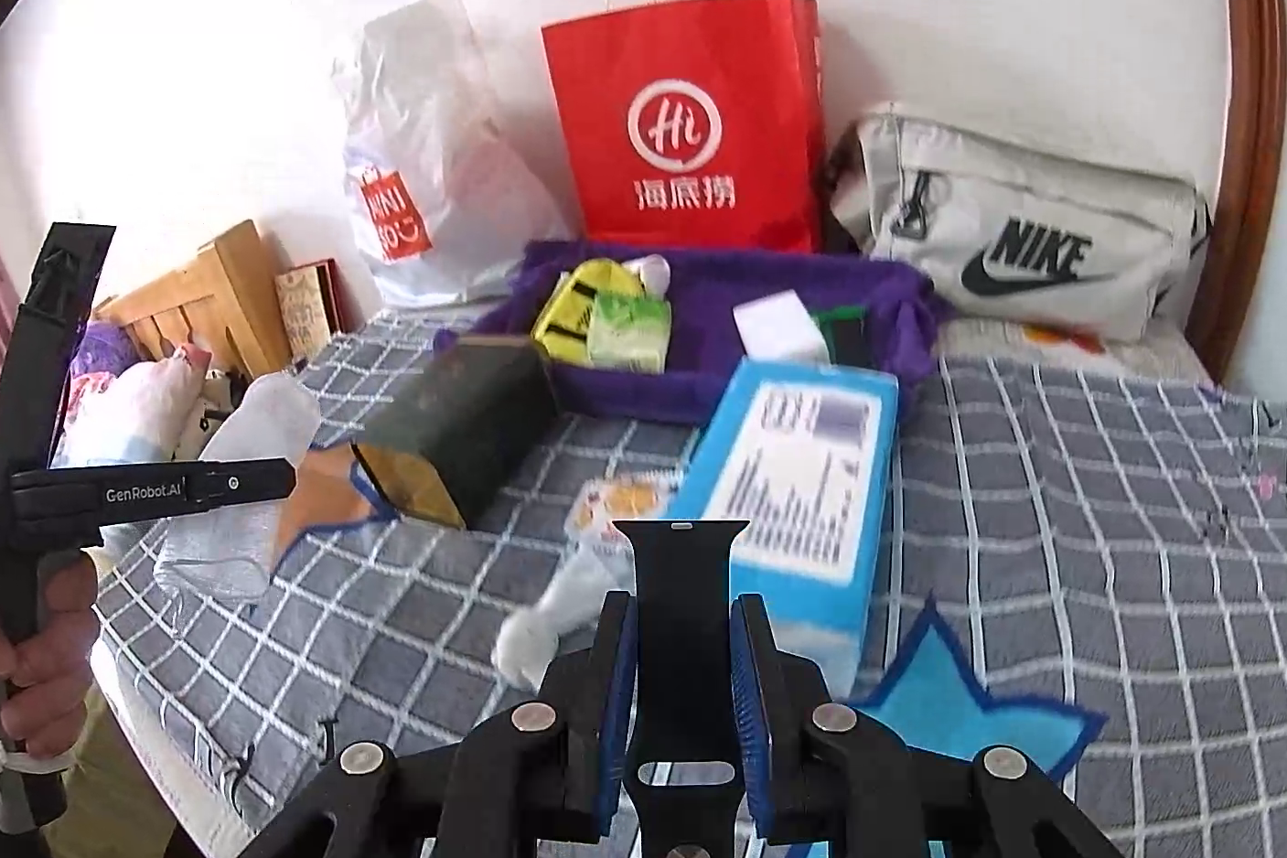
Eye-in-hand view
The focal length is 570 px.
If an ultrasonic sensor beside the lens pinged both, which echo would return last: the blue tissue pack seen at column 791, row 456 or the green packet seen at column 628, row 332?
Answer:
the green packet
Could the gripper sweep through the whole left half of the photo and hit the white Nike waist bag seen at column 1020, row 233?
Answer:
no
